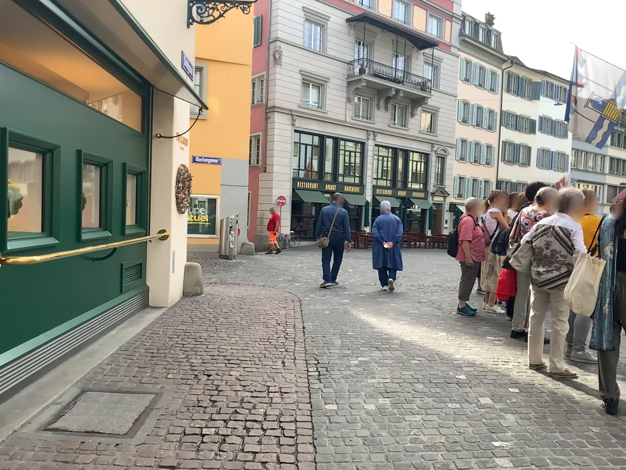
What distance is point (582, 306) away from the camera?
3639 mm

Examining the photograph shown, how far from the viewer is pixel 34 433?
3014mm

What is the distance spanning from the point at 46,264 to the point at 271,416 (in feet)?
6.80

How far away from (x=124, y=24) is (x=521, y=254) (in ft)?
12.0

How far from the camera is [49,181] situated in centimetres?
427

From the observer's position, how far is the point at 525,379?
162 inches

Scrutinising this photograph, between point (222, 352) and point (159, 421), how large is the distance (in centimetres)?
152

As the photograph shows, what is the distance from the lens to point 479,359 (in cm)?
464

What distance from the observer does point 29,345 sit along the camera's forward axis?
3.72 m

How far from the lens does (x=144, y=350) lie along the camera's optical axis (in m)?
4.75

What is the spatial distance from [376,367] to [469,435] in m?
1.40

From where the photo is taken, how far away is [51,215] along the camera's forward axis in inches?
169

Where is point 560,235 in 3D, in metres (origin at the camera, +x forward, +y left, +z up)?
(4.25, -2.06, 0.00)

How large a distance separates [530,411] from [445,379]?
77cm

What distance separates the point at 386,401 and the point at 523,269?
1.89 metres

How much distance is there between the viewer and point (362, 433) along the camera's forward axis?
10.5 feet

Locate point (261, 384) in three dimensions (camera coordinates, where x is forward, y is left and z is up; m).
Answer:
(4.00, 0.36, -1.14)

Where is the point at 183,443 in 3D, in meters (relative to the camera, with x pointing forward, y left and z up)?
(2.98, 0.71, -1.19)
